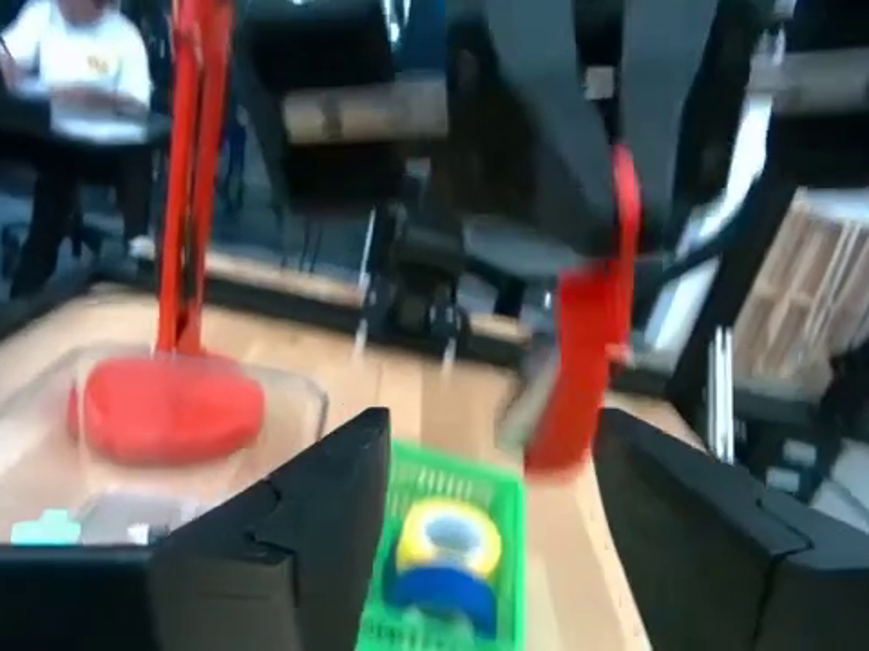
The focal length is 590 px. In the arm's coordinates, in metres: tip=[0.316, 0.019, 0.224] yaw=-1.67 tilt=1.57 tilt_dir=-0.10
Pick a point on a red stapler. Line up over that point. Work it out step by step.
Red stapler: at (583, 353)
Going straight down, the gripper lands: below the picture
Error right in the picture ≈ 0.014 m
Error up in the picture ≈ 0.007 m
Picture right, in the arm's axes = (cos(yaw), sin(yaw)) = (cos(-1.67), sin(-1.67)) = (-0.099, -0.995)
Picture up, in the arm's axes = (-sin(yaw), cos(yaw)) = (0.995, -0.099)
Move = error right × picture right + error up × picture up = 0.014 × (-0.099, -0.995) + 0.007 × (0.995, -0.099) = (0.006, -0.015) m
Goal = tip + move = (0.316, 0.019) + (0.006, -0.015) = (0.322, 0.004) m
Length of the move = √(0.006² + (-0.015)²) = 0.016 m
Lined up before moving (within 0.02 m)? 0.016 < 0.02, so yes
